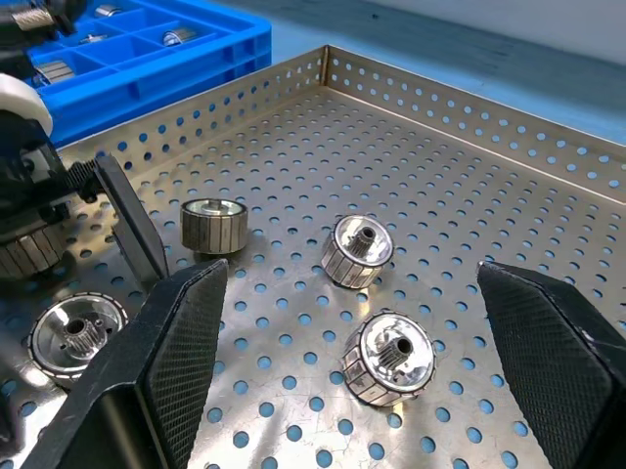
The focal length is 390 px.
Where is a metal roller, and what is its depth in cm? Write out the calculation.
Location: (213, 224)
Edge pixels: (182, 226), (246, 226)
Size in the image = 246 - 182 = 64 px
Physical size: about 3.4 cm
Distance from the camera = focal length * physical size / size in the image = 390 * 3.4 / 64 = 20.7 cm
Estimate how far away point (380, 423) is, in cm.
16.0
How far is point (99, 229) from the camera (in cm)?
22.5
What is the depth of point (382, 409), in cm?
16.4
